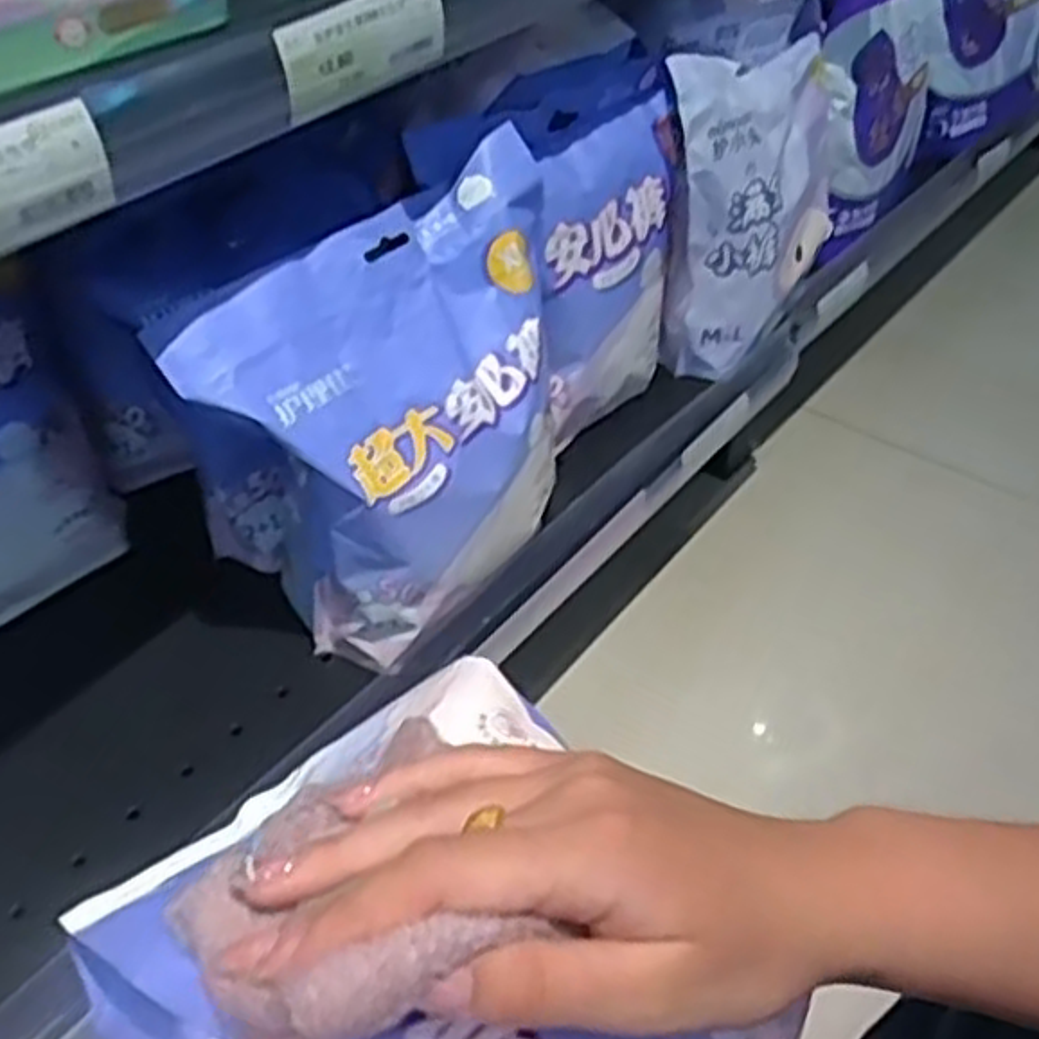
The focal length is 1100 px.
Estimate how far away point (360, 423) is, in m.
0.524
